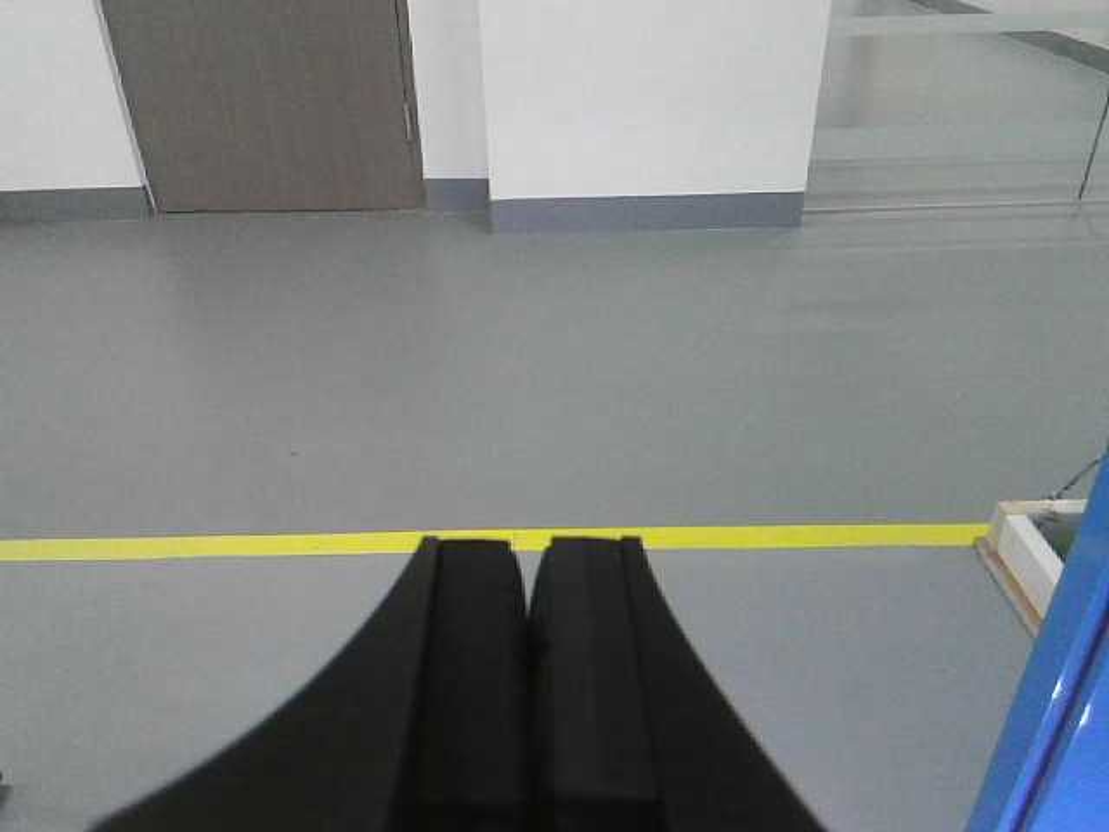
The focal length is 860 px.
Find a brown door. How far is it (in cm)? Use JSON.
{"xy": [262, 104], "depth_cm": 276.3}
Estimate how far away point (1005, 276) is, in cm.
225.5
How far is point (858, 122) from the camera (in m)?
2.602
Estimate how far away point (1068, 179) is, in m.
2.681
